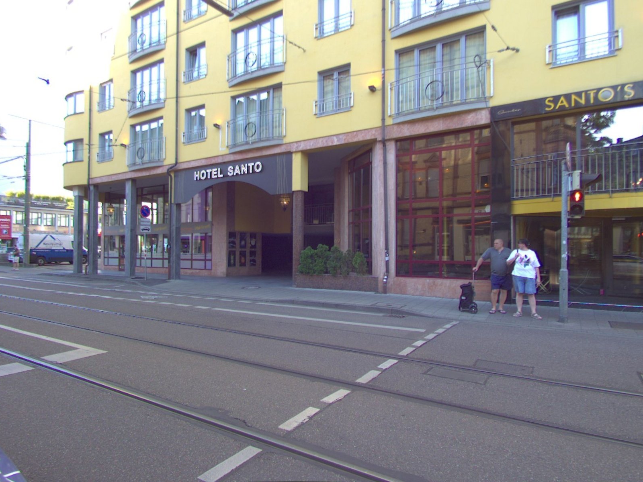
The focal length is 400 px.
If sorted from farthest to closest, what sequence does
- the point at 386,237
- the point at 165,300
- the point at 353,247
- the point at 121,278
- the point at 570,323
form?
the point at 121,278, the point at 353,247, the point at 386,237, the point at 165,300, the point at 570,323

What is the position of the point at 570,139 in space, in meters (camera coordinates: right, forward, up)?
(6.50, 10.92, 2.59)

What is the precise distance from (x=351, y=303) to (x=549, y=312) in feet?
15.8

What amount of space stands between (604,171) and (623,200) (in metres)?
1.23

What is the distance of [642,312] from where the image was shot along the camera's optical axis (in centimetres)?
974

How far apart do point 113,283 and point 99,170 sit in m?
6.40

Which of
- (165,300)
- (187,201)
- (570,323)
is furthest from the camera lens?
(187,201)

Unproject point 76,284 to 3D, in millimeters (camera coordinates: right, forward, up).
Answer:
(-11114, 17575, -1945)

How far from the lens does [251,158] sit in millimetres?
15850

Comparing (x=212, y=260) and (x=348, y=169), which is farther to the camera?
(x=212, y=260)

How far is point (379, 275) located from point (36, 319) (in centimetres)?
932

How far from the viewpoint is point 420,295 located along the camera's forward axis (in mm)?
12394

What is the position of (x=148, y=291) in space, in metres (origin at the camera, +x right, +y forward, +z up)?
(-6.72, 15.18, -1.91)

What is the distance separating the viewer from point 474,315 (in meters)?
9.86

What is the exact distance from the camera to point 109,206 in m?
23.6

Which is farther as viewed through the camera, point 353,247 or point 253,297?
point 353,247

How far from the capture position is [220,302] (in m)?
11.9

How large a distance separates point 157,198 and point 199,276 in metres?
8.55

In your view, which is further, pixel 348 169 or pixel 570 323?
pixel 348 169

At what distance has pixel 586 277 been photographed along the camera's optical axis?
21.2 metres

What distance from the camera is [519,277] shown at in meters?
9.45

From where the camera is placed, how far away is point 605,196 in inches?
384

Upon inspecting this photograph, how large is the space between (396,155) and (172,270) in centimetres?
1139
